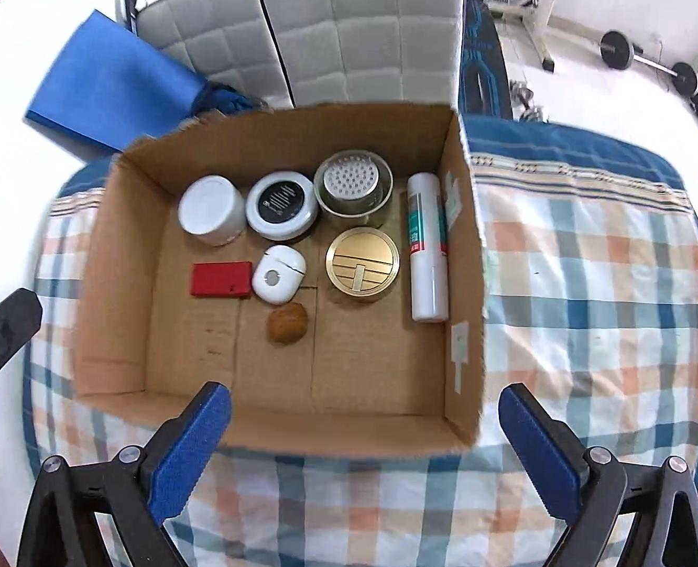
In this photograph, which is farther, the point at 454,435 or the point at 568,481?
the point at 454,435

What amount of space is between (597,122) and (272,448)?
1.835m

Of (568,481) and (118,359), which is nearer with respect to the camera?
(568,481)

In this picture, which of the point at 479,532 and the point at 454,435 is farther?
the point at 479,532

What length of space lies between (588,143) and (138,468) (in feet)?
1.529

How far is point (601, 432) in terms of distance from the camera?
0.228m

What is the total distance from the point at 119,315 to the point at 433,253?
317mm

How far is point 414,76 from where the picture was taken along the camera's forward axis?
2.004 feet

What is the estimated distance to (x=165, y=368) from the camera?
306 millimetres

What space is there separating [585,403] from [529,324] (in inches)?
4.20

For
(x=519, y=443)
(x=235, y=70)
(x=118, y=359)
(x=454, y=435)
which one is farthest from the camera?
(x=235, y=70)

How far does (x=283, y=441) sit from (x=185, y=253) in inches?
9.68

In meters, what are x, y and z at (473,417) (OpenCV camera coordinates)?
(0.076, 0.082, 0.175)

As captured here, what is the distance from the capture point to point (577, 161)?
0.281m

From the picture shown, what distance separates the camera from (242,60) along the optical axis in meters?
0.659

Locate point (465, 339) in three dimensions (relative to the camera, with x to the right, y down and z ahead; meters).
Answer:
(0.082, 0.039, 0.215)

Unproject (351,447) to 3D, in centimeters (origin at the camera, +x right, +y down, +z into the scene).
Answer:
(0.1, 9.9, 17.7)

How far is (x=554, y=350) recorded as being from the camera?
0.847 feet

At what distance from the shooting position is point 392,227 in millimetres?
306

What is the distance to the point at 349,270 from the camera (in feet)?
0.905

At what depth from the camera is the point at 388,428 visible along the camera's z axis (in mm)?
223

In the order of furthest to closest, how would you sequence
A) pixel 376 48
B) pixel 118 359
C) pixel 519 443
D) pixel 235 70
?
pixel 235 70 > pixel 376 48 > pixel 118 359 > pixel 519 443

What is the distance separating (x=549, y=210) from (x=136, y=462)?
368 mm
